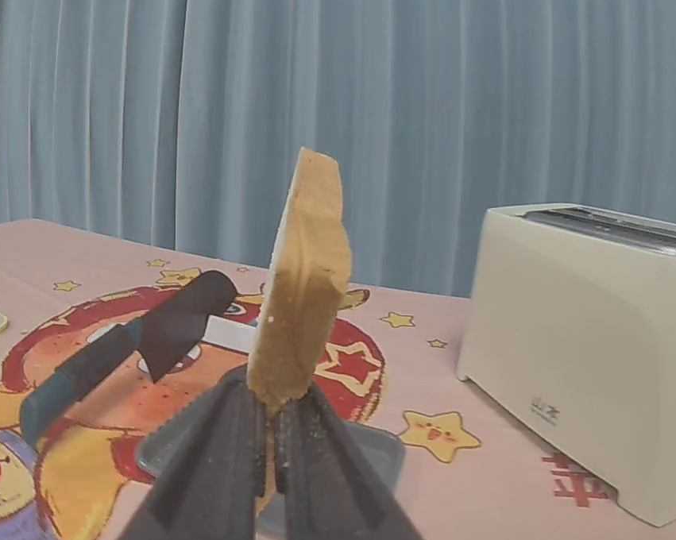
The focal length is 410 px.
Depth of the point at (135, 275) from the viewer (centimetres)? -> approximately 56 cm
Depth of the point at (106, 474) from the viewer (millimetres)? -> approximately 235 mm
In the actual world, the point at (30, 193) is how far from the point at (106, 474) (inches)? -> approximately 69 in
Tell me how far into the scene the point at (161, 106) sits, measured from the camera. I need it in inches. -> approximately 44 in
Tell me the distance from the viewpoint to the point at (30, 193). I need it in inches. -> approximately 58 in
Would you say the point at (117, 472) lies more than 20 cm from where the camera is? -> yes
